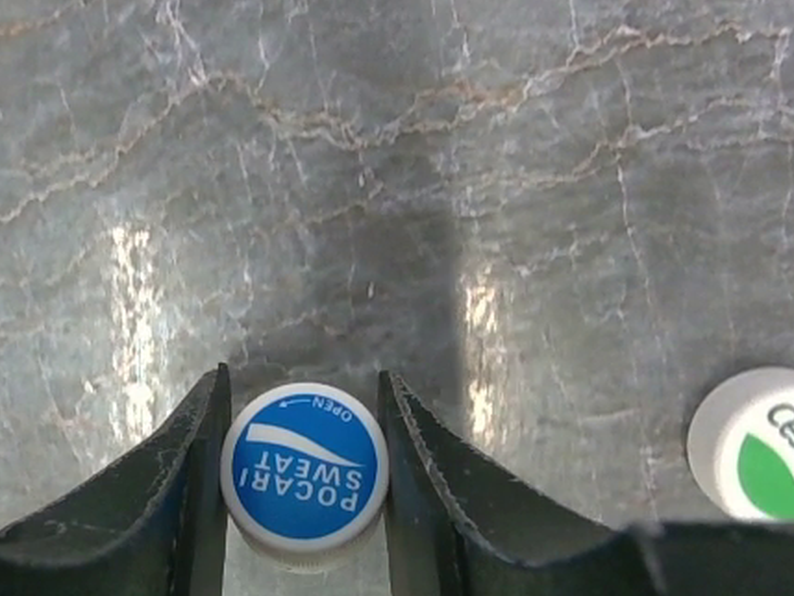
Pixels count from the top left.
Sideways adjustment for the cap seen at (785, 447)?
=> 0.091 m to the right
